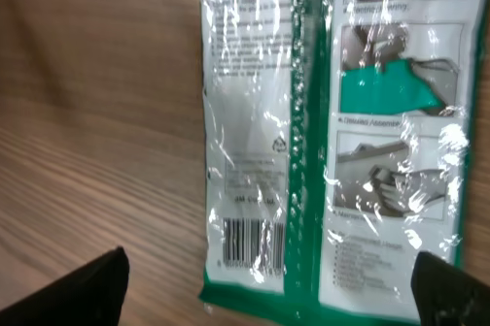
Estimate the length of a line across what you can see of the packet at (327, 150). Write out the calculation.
Actual size ≈ 13.9 cm
Opposite edges: (206, 150), (468, 150)
Size in the image = 468 - 206 = 262 px
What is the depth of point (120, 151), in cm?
22.1
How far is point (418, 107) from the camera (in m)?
0.146
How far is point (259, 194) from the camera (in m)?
0.188
